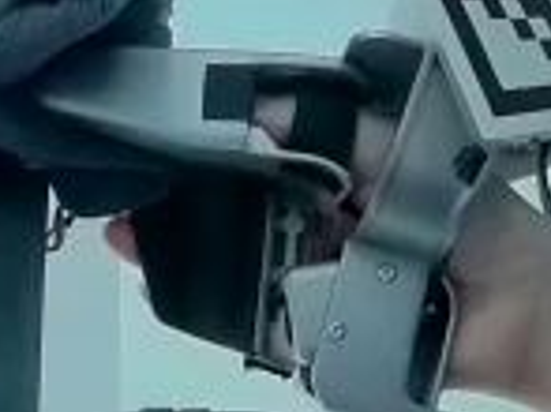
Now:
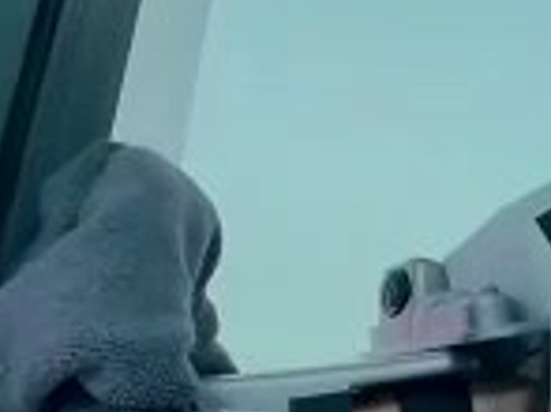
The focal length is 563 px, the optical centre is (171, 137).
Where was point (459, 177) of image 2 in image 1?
hidden
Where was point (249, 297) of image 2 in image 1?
out of view
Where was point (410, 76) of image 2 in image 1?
hidden
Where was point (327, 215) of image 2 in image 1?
out of view
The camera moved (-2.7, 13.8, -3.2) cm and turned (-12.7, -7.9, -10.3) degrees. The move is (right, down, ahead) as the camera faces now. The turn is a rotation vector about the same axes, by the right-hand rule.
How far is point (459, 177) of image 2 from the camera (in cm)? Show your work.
In image 1: hidden, so can't triangulate
Estimated depth ~ 48.8 cm
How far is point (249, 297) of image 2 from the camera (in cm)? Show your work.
In image 1: out of view, so can't triangulate
Estimated depth ~ 42.1 cm
